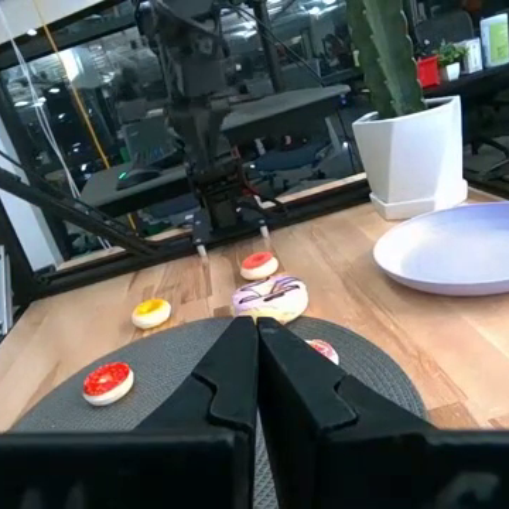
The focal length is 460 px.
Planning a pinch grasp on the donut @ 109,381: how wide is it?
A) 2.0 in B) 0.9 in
A)
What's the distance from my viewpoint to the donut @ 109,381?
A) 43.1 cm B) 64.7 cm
A)
